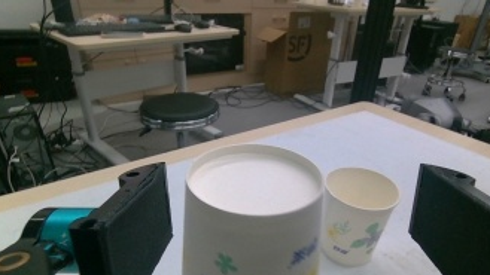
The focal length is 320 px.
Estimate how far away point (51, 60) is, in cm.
216.7
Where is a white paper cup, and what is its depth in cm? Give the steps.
Pixel: (253, 188)
Opposite edges: (184, 248), (318, 253)
Size in the image = √((318 - 184)² + (253 - 248)²) = 134 px
True size ≈ 5.1 cm
Depth = focal length · true size / size in the image = 320 · 5.1 / 134 = 12.2 cm
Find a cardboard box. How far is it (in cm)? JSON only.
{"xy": [298, 43], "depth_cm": 242.8}
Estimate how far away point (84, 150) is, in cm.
171.4
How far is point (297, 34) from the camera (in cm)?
238.4
